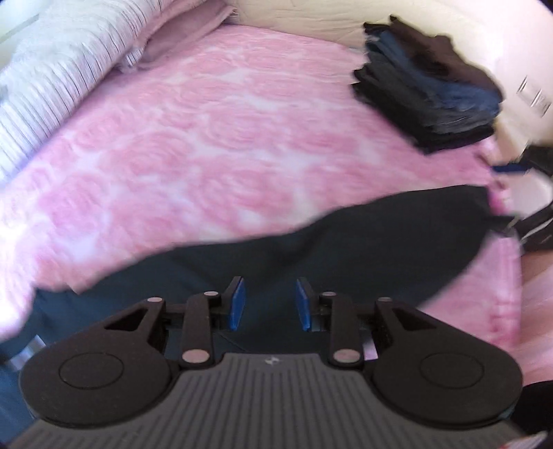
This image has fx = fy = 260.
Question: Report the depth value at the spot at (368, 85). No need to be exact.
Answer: 40 centimeters

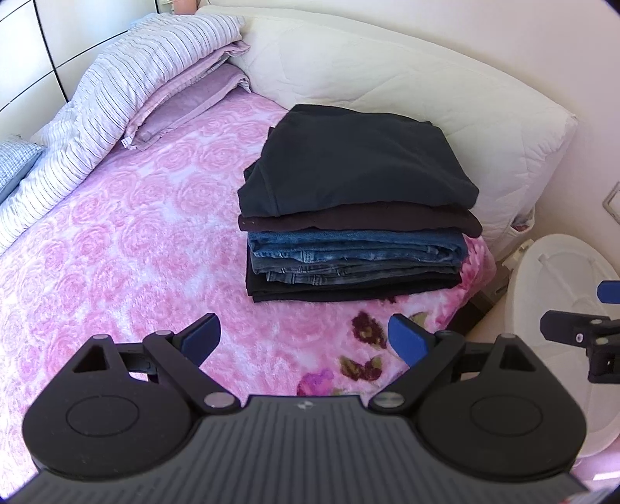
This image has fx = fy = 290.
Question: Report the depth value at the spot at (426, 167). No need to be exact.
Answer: 36 centimeters

